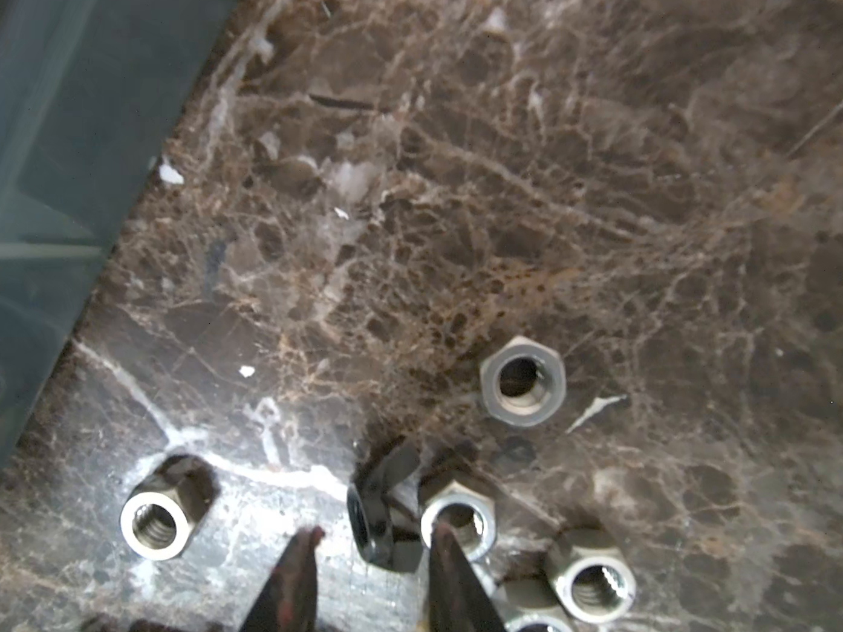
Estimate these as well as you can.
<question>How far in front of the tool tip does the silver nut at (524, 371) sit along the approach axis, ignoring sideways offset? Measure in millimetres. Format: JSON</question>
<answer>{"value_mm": 35}</answer>
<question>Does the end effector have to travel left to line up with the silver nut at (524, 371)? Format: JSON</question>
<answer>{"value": false}</answer>
